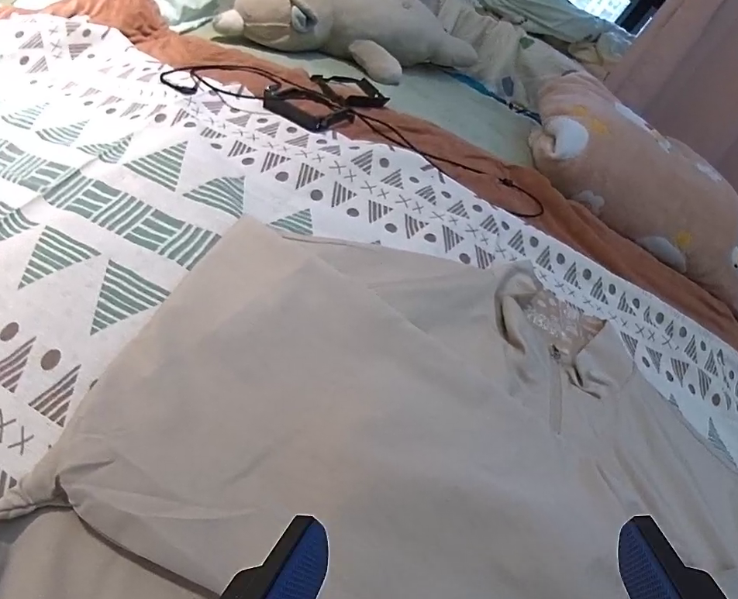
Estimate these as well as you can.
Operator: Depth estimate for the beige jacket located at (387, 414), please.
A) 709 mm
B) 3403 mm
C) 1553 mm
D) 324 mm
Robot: D
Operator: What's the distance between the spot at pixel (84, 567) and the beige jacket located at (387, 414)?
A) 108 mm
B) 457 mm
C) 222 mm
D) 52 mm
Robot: C
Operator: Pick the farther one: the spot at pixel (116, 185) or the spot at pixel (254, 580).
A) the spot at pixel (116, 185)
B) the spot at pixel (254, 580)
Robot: A
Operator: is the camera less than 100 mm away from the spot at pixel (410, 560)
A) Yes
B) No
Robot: B
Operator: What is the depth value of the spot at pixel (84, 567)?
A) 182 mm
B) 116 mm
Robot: A
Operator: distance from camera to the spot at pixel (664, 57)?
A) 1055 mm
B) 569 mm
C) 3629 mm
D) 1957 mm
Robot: A
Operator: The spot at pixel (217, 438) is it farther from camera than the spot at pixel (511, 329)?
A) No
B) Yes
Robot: A
